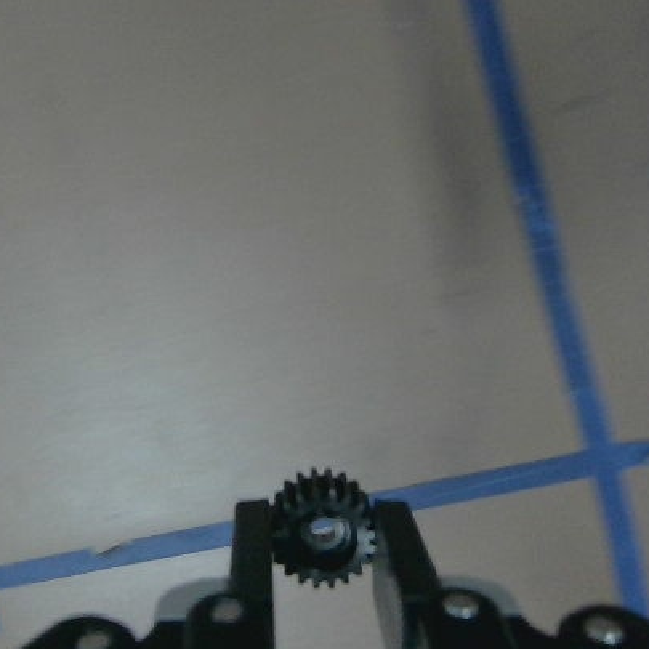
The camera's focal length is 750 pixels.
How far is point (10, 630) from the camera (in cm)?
29.9
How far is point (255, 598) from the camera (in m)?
0.116
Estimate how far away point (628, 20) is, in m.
0.230
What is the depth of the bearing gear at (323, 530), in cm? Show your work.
Real size ≈ 2.1 cm
Edge pixels: (323, 471), (323, 582)
Size in the image = 582 − 471 = 111 px
Depth = focal length × real size ÷ size in the image = 750 × 2.1 ÷ 111 = 14.2 cm
